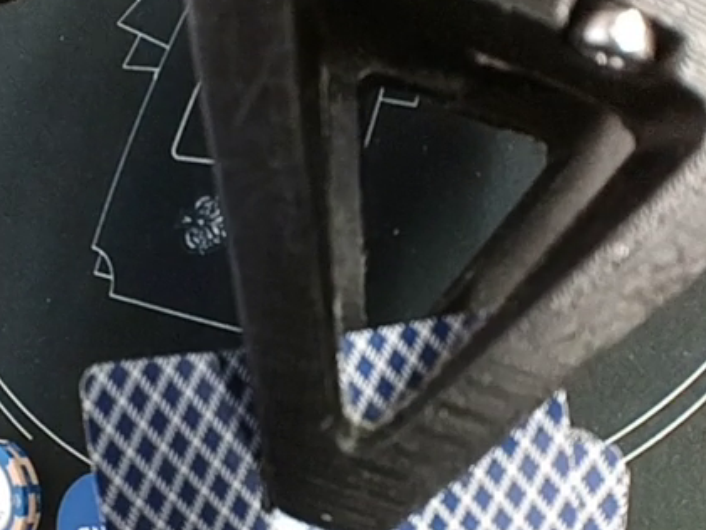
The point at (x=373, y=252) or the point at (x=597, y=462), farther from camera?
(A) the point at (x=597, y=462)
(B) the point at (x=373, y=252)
(B)
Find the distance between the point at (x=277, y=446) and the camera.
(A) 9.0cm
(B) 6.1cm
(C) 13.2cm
(B)
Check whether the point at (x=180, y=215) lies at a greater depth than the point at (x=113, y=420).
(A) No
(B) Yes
(B)
